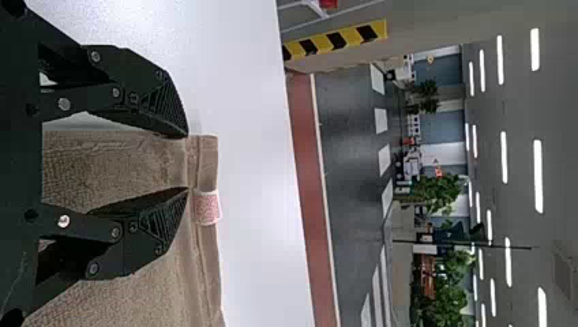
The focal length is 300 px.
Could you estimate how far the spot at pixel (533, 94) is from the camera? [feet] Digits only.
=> 16.4
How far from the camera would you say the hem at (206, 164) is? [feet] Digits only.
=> 0.7
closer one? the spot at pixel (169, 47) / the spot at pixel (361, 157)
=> spot at pixel (169, 47)
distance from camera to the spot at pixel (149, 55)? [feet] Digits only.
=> 0.7
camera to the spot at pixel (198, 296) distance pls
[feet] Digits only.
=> 0.7
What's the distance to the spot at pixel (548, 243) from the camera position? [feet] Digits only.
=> 15.5
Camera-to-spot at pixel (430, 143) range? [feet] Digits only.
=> 34.8
